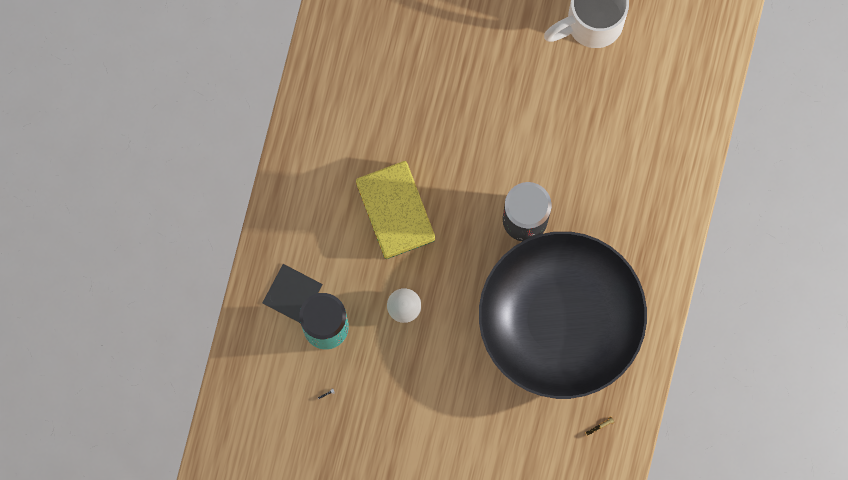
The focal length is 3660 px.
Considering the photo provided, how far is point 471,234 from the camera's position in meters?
4.273

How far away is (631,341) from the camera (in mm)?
4226

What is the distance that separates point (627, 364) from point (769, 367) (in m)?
0.973

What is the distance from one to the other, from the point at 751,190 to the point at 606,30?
3.382ft

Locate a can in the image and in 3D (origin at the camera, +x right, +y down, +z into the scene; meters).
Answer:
(526, 211), at (0.116, -0.032, 4.141)

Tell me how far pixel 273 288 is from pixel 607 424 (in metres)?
0.420

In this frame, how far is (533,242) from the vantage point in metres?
4.228

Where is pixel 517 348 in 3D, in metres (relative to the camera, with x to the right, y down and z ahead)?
(0.109, 0.126, 4.246)

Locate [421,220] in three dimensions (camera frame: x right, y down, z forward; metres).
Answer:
(-0.003, -0.023, 4.244)

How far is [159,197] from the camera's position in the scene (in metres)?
5.172

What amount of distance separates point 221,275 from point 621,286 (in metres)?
1.052

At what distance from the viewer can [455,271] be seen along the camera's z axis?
426.8 centimetres

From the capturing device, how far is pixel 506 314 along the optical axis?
13.942ft

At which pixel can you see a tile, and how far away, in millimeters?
(290,292), 4262 millimeters

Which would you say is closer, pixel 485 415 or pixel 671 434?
pixel 485 415

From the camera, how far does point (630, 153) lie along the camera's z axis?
428.4 centimetres

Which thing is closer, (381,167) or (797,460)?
(381,167)

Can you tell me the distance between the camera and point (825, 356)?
5.144m
